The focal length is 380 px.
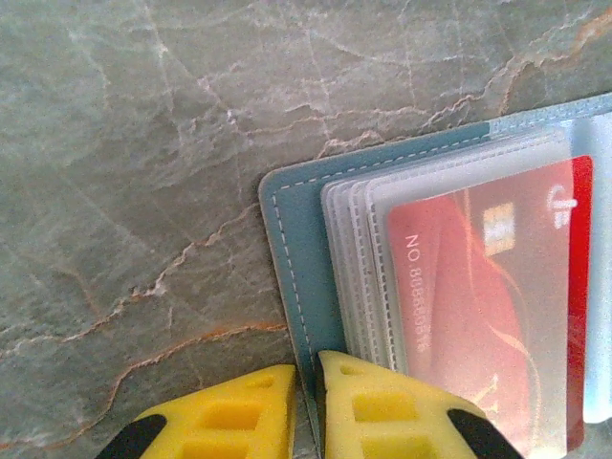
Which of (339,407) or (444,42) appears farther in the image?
(444,42)

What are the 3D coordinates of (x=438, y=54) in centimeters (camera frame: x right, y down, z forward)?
(3.2, -4.2, 8.8)

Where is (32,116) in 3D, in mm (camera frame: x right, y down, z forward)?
(-48, -21, 67)

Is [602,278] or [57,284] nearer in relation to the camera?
[57,284]

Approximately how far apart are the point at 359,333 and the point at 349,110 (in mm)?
50

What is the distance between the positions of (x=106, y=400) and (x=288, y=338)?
1.65 inches

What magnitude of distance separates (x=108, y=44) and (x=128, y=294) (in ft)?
0.16

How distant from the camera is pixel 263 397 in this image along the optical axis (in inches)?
2.79

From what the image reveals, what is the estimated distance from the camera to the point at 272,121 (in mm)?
80

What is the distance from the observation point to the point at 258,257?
0.279ft

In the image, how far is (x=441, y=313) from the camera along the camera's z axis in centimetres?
8.1

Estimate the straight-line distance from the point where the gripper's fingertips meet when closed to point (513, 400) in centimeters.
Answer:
5.5

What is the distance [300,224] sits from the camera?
0.08 m

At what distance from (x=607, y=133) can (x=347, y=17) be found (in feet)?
0.25

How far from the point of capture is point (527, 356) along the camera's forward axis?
0.313ft

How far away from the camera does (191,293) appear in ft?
0.27

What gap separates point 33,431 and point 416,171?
9.6 centimetres

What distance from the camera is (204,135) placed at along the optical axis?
3.00 inches

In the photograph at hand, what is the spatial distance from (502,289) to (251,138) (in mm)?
66

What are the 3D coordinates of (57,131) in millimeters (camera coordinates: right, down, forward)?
(-45, -18, 69)

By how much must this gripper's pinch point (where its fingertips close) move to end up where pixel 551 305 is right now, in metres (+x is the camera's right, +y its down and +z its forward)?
(0.062, -0.016, 0.001)

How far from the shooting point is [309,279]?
0.09 meters

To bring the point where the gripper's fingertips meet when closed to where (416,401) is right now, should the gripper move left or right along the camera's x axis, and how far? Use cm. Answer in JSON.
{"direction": "right", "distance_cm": 2.0}

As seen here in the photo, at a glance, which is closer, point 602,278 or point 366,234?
point 366,234
